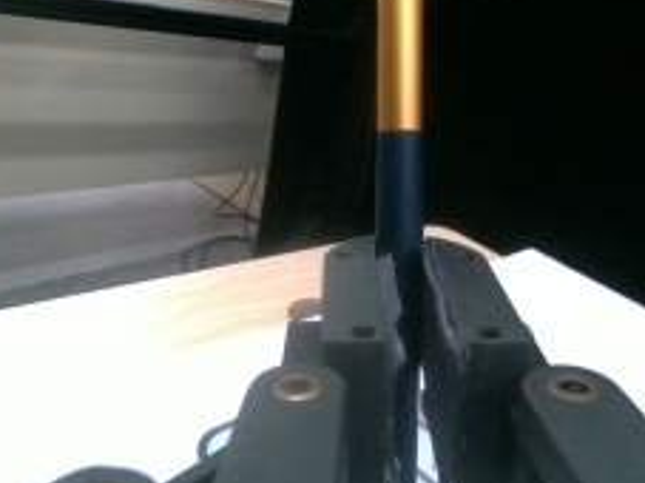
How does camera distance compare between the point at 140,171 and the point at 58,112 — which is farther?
the point at 140,171

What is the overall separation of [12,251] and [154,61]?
611mm

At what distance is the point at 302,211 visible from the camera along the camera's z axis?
1.506 metres

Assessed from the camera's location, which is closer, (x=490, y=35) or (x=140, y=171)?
(x=490, y=35)

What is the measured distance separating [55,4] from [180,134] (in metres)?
0.755

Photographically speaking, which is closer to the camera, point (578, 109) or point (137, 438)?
point (137, 438)

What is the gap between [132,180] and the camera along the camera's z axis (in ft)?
5.267

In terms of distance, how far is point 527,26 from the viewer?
122.1cm

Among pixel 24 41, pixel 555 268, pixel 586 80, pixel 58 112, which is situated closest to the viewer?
pixel 555 268

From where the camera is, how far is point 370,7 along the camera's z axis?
1.330 meters

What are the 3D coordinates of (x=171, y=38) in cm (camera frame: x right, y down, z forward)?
(-36.0, -48.8, 149.9)

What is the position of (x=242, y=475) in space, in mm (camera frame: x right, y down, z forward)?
(-7, 21, 55)

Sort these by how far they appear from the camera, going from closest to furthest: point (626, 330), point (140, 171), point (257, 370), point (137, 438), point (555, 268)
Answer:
point (137, 438) < point (257, 370) < point (626, 330) < point (555, 268) < point (140, 171)

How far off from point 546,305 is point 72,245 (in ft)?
4.927

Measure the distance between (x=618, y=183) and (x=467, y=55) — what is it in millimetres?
423

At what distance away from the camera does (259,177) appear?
208.2 cm

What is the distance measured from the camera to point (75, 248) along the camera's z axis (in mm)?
1701

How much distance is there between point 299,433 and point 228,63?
1.675 m

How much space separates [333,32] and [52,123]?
654 mm

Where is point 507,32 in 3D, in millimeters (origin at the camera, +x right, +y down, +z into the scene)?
(378, -427, 1254)

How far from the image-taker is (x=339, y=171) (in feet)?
4.771

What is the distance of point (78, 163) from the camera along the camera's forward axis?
1479 millimetres

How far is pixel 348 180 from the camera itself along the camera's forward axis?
4.779 ft
